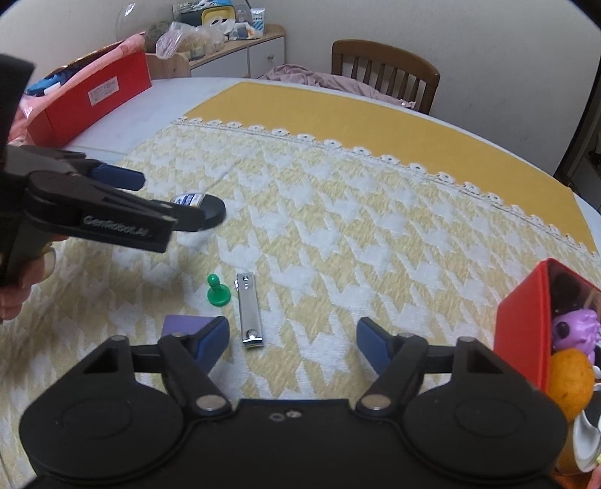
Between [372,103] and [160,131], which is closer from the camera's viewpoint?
[160,131]

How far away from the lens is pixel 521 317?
141 millimetres

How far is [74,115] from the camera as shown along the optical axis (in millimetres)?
361

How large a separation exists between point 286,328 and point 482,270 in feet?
0.57

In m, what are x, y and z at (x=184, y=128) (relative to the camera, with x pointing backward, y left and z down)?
(-0.347, 0.157, -0.182)

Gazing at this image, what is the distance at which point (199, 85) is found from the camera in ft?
1.55

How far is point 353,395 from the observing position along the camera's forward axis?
151 millimetres

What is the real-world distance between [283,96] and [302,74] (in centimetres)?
47.7

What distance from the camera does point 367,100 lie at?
403 millimetres

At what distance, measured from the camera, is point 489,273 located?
0.667ft

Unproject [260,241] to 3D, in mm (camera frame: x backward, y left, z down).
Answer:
(-222, 27, -12)

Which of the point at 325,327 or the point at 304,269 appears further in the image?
the point at 304,269

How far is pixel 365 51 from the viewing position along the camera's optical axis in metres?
0.79

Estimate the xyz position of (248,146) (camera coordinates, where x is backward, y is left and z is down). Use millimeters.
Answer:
(-306, 54, -129)

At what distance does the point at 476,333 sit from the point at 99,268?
0.31m

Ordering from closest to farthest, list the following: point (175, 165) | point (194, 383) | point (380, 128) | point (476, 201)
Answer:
1. point (194, 383)
2. point (476, 201)
3. point (175, 165)
4. point (380, 128)

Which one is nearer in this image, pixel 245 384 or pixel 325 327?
pixel 245 384

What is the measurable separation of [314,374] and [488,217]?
0.24m

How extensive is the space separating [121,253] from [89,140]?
33.5 centimetres

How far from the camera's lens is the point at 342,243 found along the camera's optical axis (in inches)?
8.70

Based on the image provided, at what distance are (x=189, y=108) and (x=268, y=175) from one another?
25.6 centimetres

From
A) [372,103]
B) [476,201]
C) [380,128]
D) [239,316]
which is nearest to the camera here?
[239,316]

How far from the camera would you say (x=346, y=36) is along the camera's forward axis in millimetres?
799
